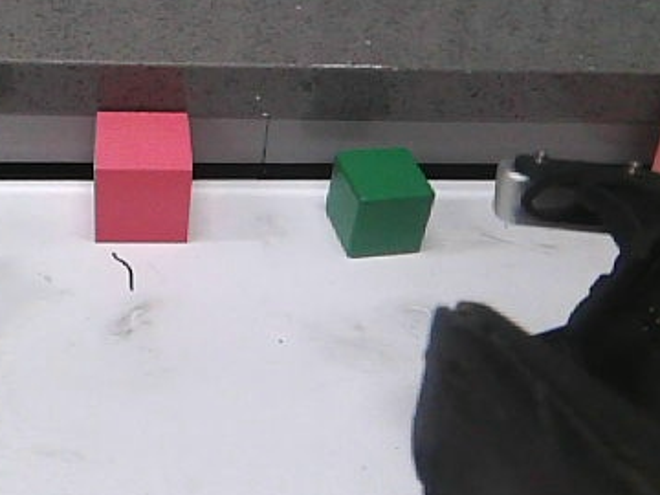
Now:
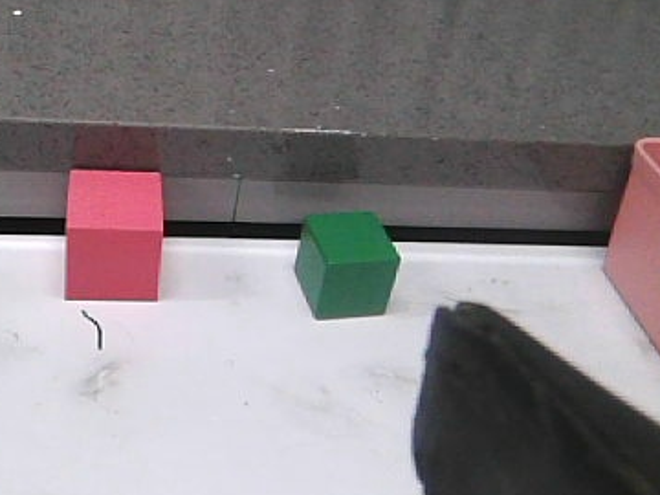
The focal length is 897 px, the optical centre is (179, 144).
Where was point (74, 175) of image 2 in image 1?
[100, 117]
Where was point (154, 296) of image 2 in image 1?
[184, 237]
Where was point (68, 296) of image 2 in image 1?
[98, 238]
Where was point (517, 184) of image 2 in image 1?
[555, 116]
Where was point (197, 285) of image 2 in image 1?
[227, 225]
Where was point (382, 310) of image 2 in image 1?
[416, 247]
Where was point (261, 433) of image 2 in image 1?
[296, 369]
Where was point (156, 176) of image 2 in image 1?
[184, 117]
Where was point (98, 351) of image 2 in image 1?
[129, 292]
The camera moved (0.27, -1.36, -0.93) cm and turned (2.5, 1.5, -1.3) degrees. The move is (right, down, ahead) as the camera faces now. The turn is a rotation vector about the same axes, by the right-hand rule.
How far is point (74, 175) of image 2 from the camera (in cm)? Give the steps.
Same point in image 1: (100, 117)
Lens distortion: small
With the camera's turn undone = (100, 117) rotated by (-2.5, -1.5, 1.3) degrees = (77, 154)
Shift in y = 154 - 175 = -21 px
Pixels from centre = 154 - 144 = 10 px
Depth = (focal length * move down - pixels from centre * move ahead) / shift = (897 * (-1.36) - 10 * (-0.93)) / (-21) = (-1219.92 - (-9.3)) / (-21) = -1210.62 / (-21) = 57.6 cm
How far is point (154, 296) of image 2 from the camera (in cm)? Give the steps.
Same point in image 1: (184, 237)
Lens distortion: small
With the camera's turn undone = (184, 237) rotated by (-2.5, -1.5, 1.3) degrees = (158, 277)
Shift in y = 277 - 296 = -19 px
Pixels from centre = 277 - 144 = 133 px
Depth = (focal length * move down - pixels from centre * move ahead) / shift = (897 * (-1.36) - 133 * (-0.93)) / (-19) = (-1219.92 - (-123.69)) / (-19) = -1096.23 / (-19) = 57.7 cm
